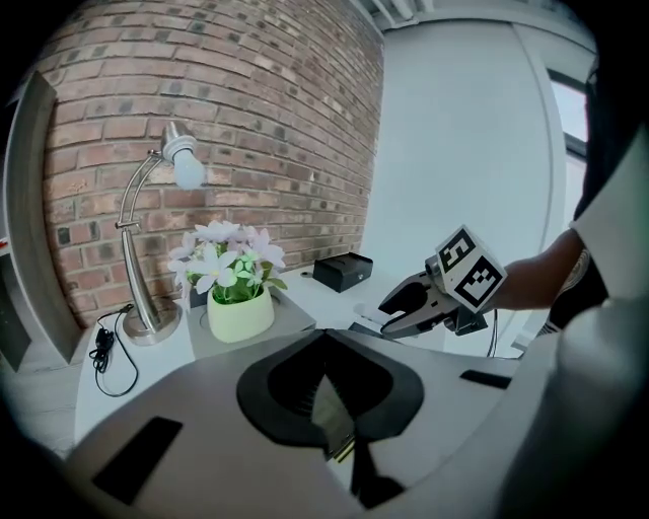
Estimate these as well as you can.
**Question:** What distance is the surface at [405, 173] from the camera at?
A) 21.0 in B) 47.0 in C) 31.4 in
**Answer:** C

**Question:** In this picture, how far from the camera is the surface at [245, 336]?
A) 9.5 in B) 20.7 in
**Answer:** A

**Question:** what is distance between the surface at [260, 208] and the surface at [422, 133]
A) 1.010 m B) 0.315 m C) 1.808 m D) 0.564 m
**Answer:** A

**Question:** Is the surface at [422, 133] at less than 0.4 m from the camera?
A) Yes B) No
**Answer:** B

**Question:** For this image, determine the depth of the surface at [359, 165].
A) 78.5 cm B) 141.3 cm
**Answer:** A

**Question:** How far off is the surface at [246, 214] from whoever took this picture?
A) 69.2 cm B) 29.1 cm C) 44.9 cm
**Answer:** C

